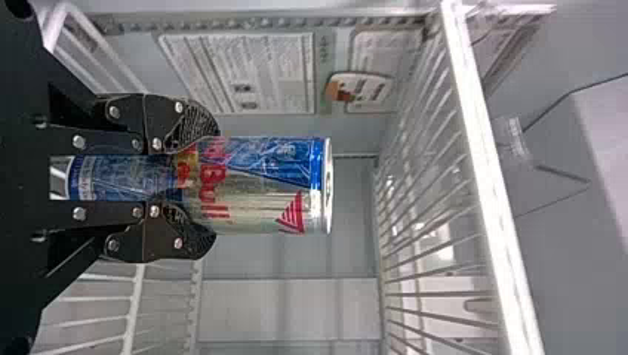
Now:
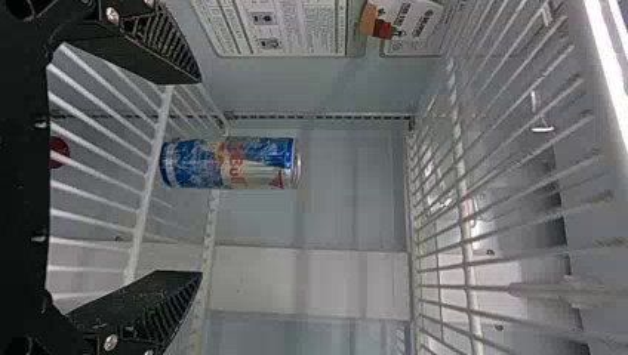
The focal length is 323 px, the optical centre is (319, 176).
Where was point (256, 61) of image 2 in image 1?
[237, 118]
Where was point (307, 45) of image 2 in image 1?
[282, 106]
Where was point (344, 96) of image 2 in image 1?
hidden
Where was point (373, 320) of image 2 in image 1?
[349, 341]
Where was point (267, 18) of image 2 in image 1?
[246, 88]
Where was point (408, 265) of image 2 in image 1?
[378, 289]
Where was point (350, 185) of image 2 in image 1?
hidden
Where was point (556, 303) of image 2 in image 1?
hidden
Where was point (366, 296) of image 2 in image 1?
[342, 319]
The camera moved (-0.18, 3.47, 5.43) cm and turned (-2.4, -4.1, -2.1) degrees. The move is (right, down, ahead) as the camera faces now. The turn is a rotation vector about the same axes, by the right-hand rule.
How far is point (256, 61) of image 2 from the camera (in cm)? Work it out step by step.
In image 1: (237, 118)
Lens distortion: small
Without the rotation = (237, 118) rotated by (2.4, 4.1, 2.1) degrees = (263, 102)
Shift in y = 102 - 61 = 41 px
Pixels from centre = 102 - 176 = -74 px
Depth = (focal length · move down - pixels from centre · move ahead) / shift = (323 · 3.47 - (-74) · 5.43) / 41 = (1120.81 - (-401.82)) / 41 = 1522.63 / 41 = 37.1 cm
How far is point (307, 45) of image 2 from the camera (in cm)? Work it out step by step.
In image 1: (282, 106)
Lens distortion: small
Without the rotation = (282, 106) rotated by (2.4, 4.1, 2.1) degrees = (308, 91)
Shift in y = 91 - 45 = 46 px
Pixels from centre = 91 - 176 = -85 px
Depth = (focal length · move down - pixels from centre · move ahead) / shift = (323 · 3.47 - (-85) · 5.43) / 46 = (1120.81 - (-461.55)) / 46 = 1582.36 / 46 = 34.4 cm
